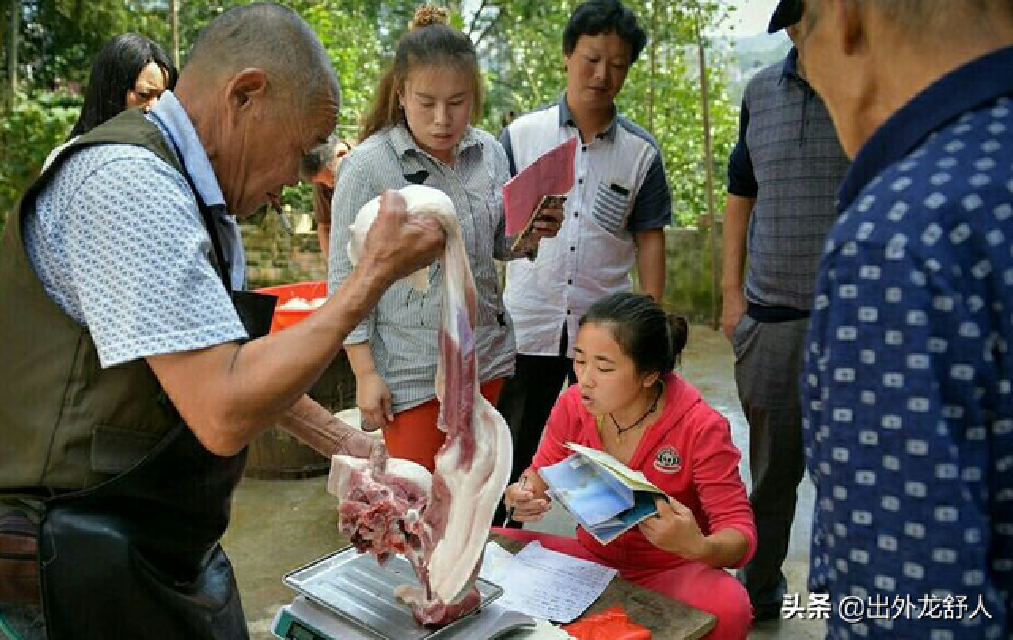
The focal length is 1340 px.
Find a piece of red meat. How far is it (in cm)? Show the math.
Position in the image: (461, 461)
Opposite edges: (423, 623), (448, 198)
Size in the image = √((448 − 423)² + (623 − 198)²) = 426 px
Real size ≈ 71.7 cm
Depth = focal length × real size ÷ size in the image = 1340 × 71.7 ÷ 426 = 225.5 cm
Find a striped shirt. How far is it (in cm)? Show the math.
Position in the image: (410, 306)
Opposite edges: (401, 125), (432, 395)
Size in the image = √((432 − 401)² + (395 − 125)²) = 272 px
Real size ≈ 58.2 cm
Depth = focal length × real size ÷ size in the image = 1340 × 58.2 ÷ 272 = 286.7 cm
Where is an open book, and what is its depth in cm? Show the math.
Position in the image: (600, 491)
Opposite edges: (542, 468), (651, 515)
Size in the image = √((651 − 542)² + (515 − 468)²) = 119 px
Real size ≈ 21.4 cm
Depth = focal length × real size ÷ size in the image = 1340 × 21.4 ÷ 119 = 241.0 cm
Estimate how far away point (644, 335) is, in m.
2.696
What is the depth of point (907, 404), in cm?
171.8
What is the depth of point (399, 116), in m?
2.956
